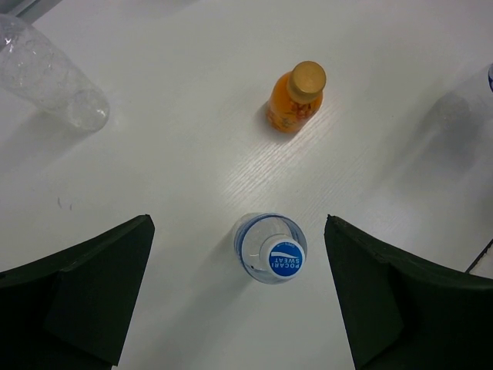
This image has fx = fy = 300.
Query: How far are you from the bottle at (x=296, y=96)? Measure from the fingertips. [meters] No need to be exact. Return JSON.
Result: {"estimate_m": 0.23}
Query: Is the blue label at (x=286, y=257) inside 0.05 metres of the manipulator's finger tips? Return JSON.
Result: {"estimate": false}
